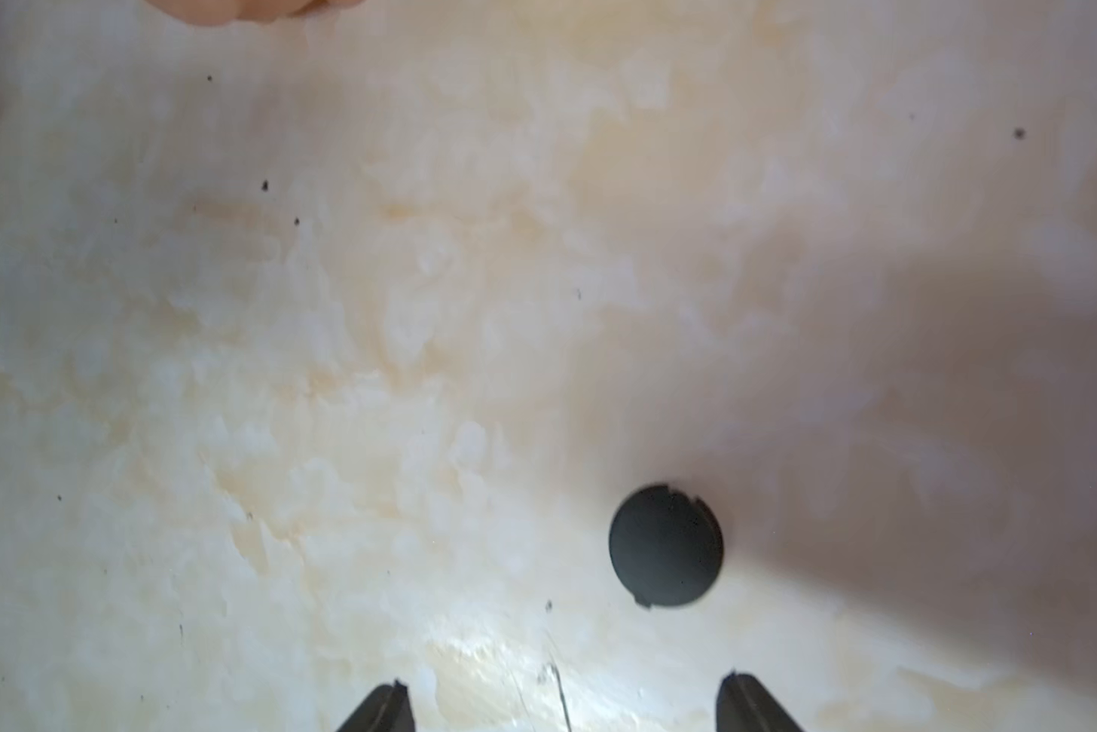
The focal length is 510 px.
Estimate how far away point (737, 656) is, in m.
0.154
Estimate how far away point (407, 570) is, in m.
0.193
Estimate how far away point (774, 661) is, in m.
0.151
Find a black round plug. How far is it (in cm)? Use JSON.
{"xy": [667, 546], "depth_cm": 16.0}
